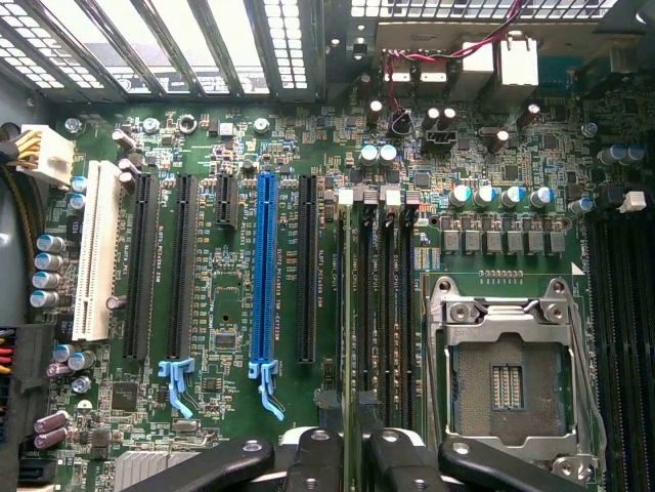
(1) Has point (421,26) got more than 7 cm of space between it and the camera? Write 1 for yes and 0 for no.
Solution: 1
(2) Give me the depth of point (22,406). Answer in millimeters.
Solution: Around 175 mm.
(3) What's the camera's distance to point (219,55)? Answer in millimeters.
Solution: Maybe 176 mm.
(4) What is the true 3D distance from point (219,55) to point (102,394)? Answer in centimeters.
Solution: Just about 16.8 cm.
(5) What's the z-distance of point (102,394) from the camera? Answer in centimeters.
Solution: 19.3 cm from the camera.
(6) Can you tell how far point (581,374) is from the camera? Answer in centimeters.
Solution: Close to 19.1 cm.
